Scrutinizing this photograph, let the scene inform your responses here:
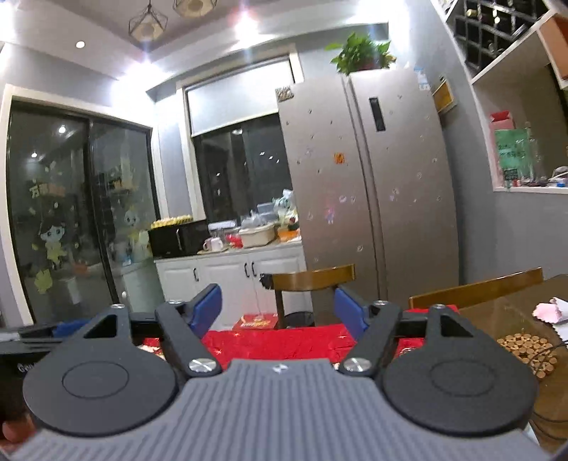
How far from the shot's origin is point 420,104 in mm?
1244

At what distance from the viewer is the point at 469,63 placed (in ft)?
2.709

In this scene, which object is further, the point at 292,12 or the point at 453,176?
the point at 292,12

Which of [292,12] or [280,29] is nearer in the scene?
[292,12]

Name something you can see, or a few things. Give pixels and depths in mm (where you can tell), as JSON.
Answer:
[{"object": "pink cloth", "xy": [553, 312]}, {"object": "ceiling lamps", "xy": [149, 23], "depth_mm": 1195}]

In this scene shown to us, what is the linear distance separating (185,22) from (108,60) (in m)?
0.719

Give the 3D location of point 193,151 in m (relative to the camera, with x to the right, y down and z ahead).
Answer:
(-0.861, -0.725, 2.453)

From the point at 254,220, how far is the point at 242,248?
24.4cm

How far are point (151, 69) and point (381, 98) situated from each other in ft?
6.730

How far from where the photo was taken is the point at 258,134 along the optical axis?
2311 millimetres

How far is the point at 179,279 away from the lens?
2105 mm

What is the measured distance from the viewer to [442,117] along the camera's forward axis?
4.278 ft

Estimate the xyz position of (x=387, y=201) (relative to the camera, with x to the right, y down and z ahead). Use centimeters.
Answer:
(57.8, -13.0, 135.3)

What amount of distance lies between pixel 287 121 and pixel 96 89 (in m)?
1.683

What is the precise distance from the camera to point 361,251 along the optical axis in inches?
55.72

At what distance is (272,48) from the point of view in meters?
2.072

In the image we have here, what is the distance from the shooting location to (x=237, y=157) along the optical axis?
94.29 inches

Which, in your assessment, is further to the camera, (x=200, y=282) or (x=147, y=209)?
(x=147, y=209)
